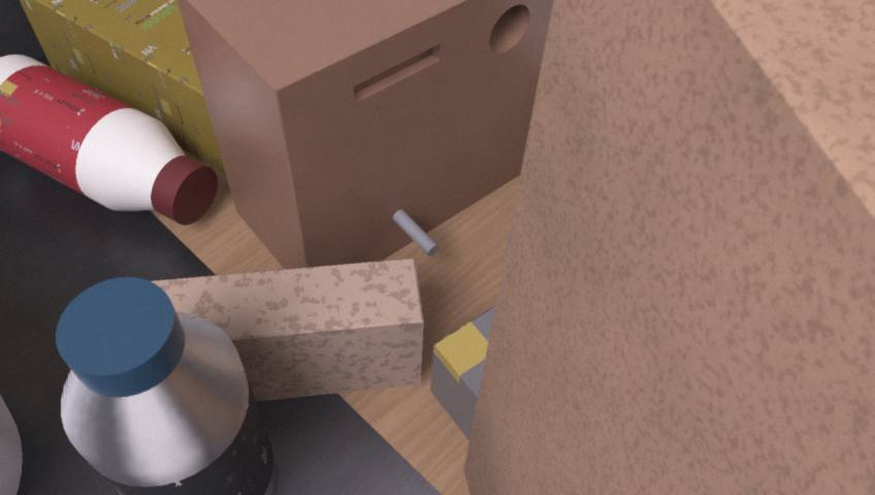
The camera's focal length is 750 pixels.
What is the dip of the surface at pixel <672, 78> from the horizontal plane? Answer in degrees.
90
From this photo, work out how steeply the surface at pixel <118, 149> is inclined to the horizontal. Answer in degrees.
32
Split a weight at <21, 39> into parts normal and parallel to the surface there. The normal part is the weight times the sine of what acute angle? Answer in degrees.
0
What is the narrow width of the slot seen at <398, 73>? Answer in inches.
0.3
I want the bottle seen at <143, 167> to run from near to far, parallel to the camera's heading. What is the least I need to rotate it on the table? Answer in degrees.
63
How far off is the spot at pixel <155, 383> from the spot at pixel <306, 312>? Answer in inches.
3.3
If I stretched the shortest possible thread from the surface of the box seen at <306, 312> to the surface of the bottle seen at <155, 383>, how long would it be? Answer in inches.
0.2
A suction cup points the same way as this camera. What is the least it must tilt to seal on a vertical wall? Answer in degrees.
54
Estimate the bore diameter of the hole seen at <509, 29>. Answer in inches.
0.9
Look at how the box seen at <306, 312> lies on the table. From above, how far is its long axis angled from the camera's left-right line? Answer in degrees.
8
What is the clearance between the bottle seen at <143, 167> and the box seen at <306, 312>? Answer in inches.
2.2
